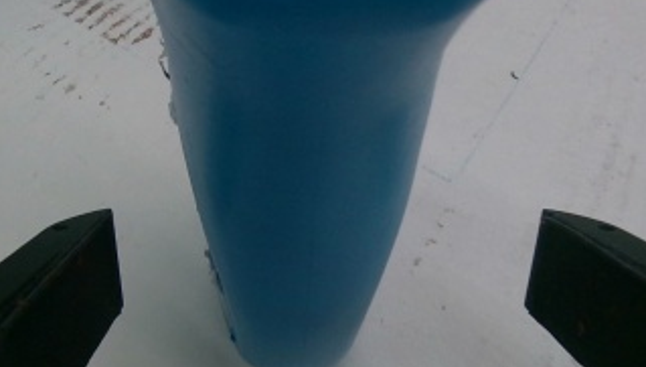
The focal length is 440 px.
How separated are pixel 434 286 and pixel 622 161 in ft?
0.370

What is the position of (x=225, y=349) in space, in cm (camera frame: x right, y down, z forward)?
(-3.5, 5.9, 15.2)

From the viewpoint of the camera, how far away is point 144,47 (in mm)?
244

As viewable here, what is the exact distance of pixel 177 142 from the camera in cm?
20.5

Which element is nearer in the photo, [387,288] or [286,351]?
[286,351]

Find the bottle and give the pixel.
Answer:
(308,161)

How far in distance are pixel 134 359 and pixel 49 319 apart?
0.096 meters

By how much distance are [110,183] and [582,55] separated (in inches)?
9.98

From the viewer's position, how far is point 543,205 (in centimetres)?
19.6

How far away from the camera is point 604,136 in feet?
0.724

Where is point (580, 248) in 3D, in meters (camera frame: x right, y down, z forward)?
(0.046, 0.012, 0.083)

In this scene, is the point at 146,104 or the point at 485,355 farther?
the point at 146,104

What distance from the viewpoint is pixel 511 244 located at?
0.184m

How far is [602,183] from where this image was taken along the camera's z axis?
0.204m

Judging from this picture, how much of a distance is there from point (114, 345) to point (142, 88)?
0.134 m

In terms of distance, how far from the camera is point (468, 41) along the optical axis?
0.846 ft

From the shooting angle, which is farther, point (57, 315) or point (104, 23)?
point (104, 23)

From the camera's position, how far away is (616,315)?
0.076m
